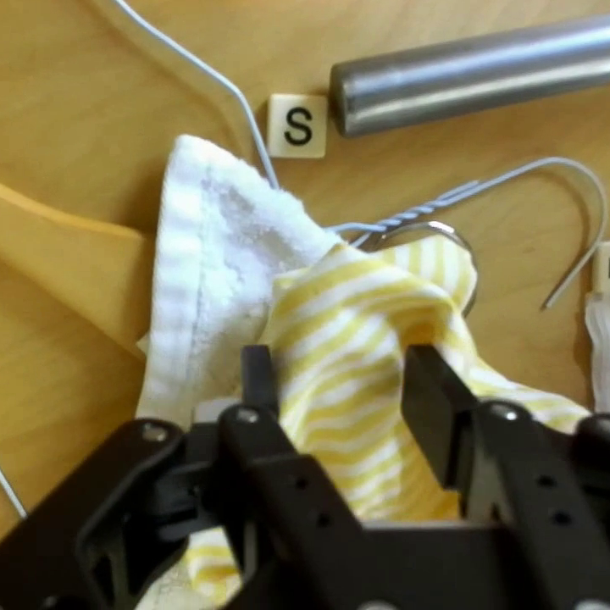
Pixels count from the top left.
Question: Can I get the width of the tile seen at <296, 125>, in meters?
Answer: About 0.020 meters.

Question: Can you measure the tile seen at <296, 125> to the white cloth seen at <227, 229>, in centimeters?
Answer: About 4.0 centimeters.

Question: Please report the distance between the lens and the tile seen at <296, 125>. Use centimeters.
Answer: About 19.6 centimeters.

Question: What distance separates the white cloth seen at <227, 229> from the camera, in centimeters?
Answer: About 19.3 centimeters.

